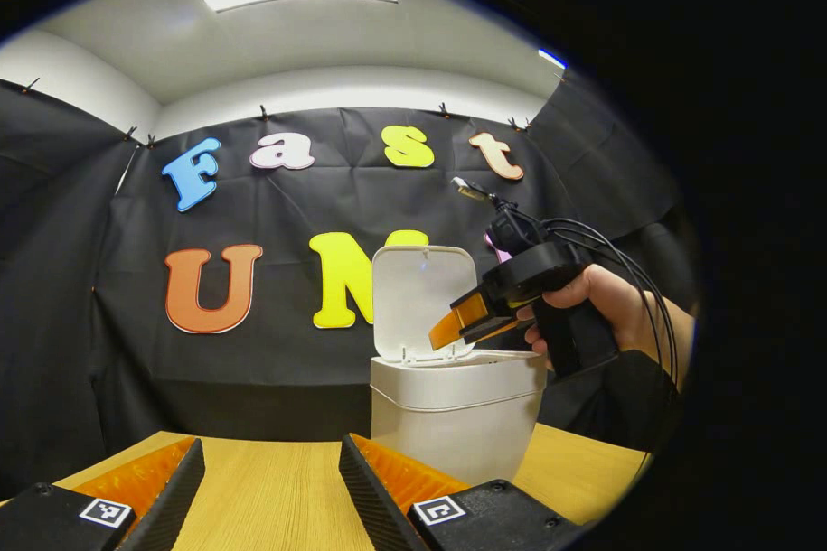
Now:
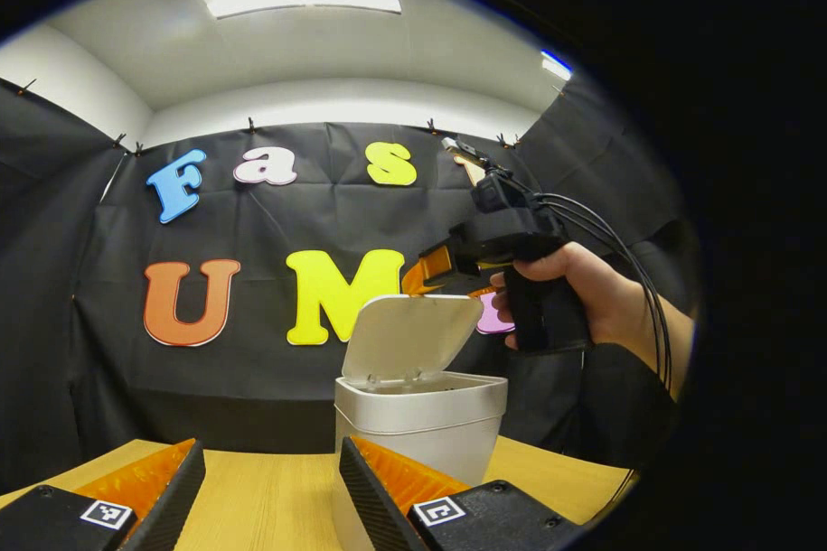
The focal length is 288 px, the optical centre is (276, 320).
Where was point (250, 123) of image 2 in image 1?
[262, 110]
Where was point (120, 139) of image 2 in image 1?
[131, 132]
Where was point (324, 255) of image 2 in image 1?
[347, 236]
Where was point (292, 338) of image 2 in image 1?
[318, 321]
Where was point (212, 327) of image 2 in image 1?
[237, 313]
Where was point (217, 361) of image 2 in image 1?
[242, 348]
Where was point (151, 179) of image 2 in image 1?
[166, 169]
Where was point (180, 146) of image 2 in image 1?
[193, 136]
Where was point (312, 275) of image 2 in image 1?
[336, 257]
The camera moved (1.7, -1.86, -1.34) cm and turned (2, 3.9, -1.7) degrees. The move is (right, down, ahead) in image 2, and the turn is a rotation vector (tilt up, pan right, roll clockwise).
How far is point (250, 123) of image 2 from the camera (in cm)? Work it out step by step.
Same point in image 1: (262, 110)
Lens distortion: too large to triangulate
Estimated depth: about 85.5 cm
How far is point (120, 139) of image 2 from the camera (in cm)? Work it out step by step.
Same point in image 1: (131, 132)
Lens distortion: too large to triangulate
Estimated depth: about 79.1 cm
